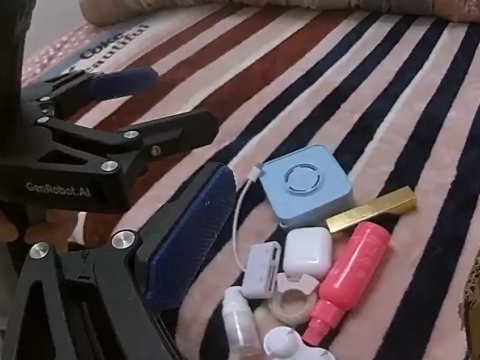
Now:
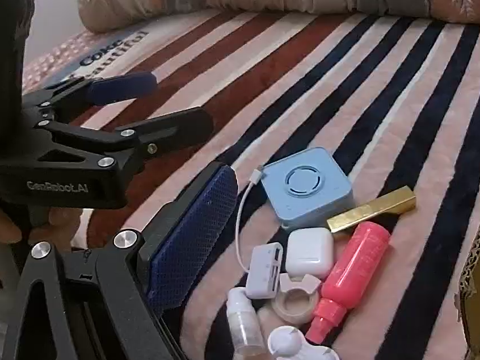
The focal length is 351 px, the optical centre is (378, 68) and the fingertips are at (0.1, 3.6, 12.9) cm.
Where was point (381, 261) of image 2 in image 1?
[380, 262]
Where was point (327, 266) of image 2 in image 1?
[325, 267]
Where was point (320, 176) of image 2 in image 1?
[319, 174]
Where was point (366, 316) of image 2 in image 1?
[364, 318]
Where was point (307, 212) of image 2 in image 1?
[306, 211]
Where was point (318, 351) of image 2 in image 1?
[314, 353]
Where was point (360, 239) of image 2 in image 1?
[359, 240]
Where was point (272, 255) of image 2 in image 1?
[270, 254]
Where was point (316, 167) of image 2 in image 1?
[316, 165]
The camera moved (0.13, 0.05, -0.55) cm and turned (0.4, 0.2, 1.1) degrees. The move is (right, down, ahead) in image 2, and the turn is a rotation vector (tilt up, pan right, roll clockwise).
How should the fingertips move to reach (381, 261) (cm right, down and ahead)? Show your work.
In image 1: (380, 262)
Lens distortion: too large to triangulate
Depth ~ 27.5 cm
Right of the camera ~ 0.3 cm
Down from the camera ~ 16.9 cm
Offset = (right, down, depth) - fingertips = (0.3, 16.9, 27.5) - (0.1, 3.6, 12.9) = (0.2, 13.3, 14.6) cm
Would closing now pinch that exact spot? no
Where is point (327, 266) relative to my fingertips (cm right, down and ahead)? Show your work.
In image 1: (325, 267)
Lens distortion: too large to triangulate
Depth ~ 26.0 cm
Right of the camera ~ -4.3 cm
Down from the camera ~ 16.7 cm
Offset = (right, down, depth) - fingertips = (-4.3, 16.7, 26.0) - (0.1, 3.6, 12.9) = (-4.4, 13.1, 13.1) cm
Would closing now pinch that exact spot? no
